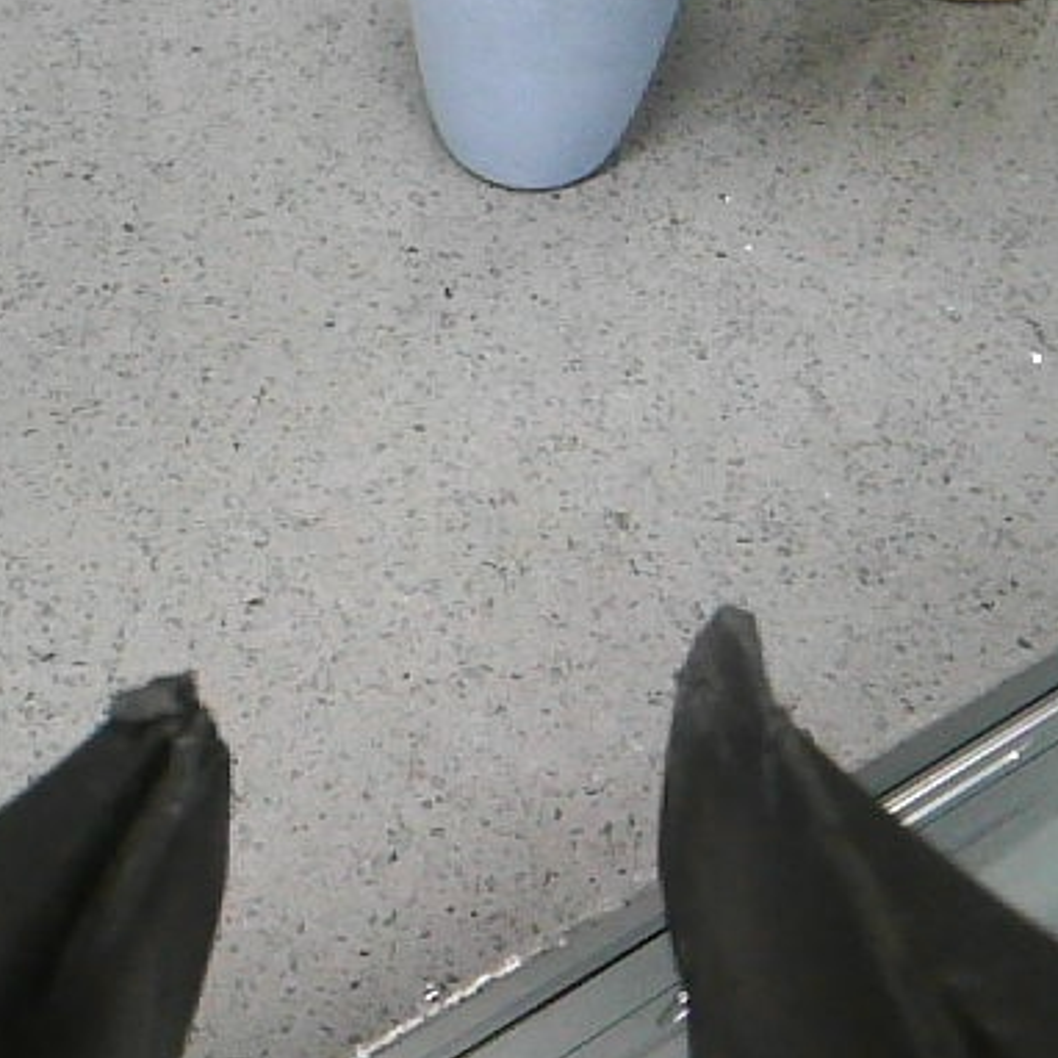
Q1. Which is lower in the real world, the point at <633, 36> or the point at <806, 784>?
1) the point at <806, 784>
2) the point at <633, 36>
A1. 2)

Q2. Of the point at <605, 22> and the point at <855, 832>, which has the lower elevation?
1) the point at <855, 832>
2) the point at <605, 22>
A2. 2)

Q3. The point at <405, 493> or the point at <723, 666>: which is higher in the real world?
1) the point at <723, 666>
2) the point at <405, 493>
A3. 1)

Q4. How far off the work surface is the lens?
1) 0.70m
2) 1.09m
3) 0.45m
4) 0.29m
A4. 4)

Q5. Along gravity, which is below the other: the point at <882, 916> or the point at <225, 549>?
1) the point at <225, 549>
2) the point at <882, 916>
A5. 1)

